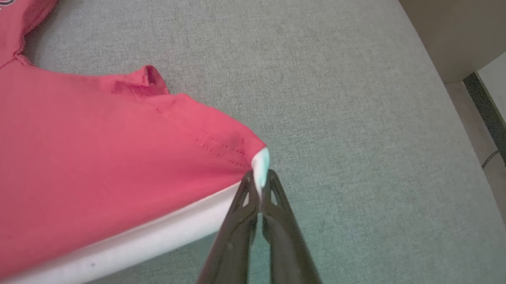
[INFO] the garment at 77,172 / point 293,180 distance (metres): 0.148
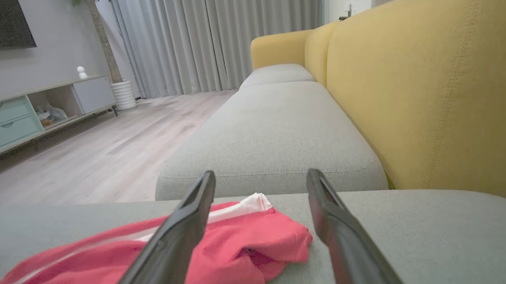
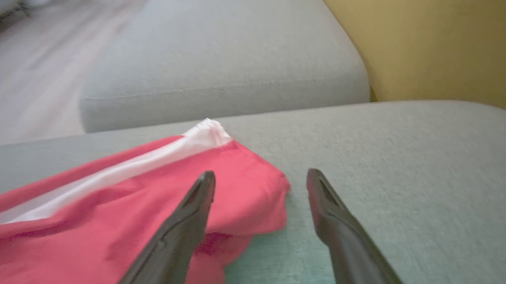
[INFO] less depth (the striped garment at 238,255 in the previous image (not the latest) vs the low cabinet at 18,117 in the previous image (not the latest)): striped garment
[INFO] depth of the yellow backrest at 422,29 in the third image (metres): 0.341
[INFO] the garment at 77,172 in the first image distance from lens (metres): 0.148
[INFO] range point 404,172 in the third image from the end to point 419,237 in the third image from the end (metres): 0.052
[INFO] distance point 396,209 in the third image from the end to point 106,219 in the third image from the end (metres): 0.210
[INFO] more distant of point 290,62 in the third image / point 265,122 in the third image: point 290,62 in the third image
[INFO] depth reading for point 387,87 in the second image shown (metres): 0.564
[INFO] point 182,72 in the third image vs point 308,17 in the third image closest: point 182,72 in the third image
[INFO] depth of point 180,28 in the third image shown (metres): 0.483
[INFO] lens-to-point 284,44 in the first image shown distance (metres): 0.215
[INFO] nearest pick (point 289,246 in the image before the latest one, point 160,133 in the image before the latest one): point 289,246 in the image before the latest one
